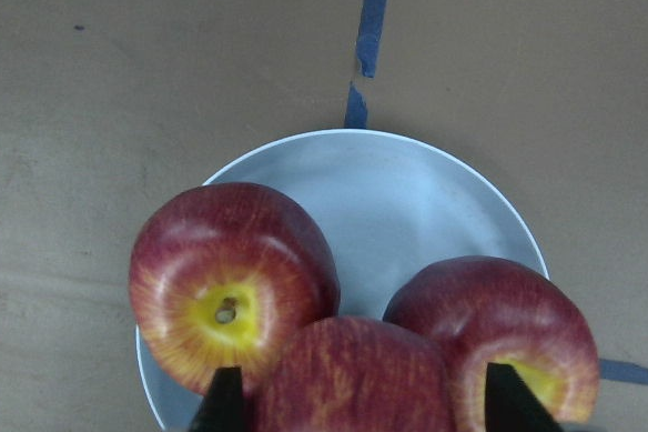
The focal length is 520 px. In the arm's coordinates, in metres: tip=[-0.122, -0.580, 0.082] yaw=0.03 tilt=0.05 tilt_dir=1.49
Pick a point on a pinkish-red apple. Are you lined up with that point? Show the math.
Pinkish-red apple: pixel (352, 395)
Going straight down, the gripper lands at: (361, 386)
Offset right in the picture ≈ -0.005 m
Offset up in the picture ≈ 0.014 m
Picture right, in the arm's axes = (cos(yaw), sin(yaw)) = (cos(0.03), sin(0.03)) = (1.000, 0.030)
Picture up, in the arm's axes = (-sin(yaw), cos(yaw)) = (-0.030, 1.000)
Move = offset right · picture right + offset up · picture up = -0.005 · (1.000, 0.030) + 0.014 · (-0.030, 1.000) = (-0.005, 0.014) m
Target = tip + move = (-0.122, -0.580) + (-0.005, 0.014) = (-0.127, -0.566) m
Length of the move = √((-0.005)² + 0.014²) = 0.015 m
Lined up (within 0.02 m)? 0.015 < 0.02, so yes
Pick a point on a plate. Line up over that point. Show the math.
Plate: pixel (396, 206)
Going straight down, the gripper lands at: (361, 386)
Offset right in the picture ≈ 0.023 m
Offset up in the picture ≈ 0.050 m
Picture right, in the arm's axes = (cos(yaw), sin(yaw)) = (cos(0.03), sin(0.03)) = (1.000, 0.030)
Picture up, in the arm's axes = (-sin(yaw), cos(yaw)) = (-0.030, 1.000)
Move = offset right · picture right + offset up · picture up = 0.023 · (1.000, 0.030) + 0.050 · (-0.030, 1.000) = (0.021, 0.051) m
Target = tip + move = (-0.122, -0.580) + (0.021, 0.051) = (-0.101, -0.529) m
Length of the move = √(0.021² + 0.051²) = 0.055 m
Lined up before the move (within 0.02 m)? 0.055 ≥ 0.02, so no
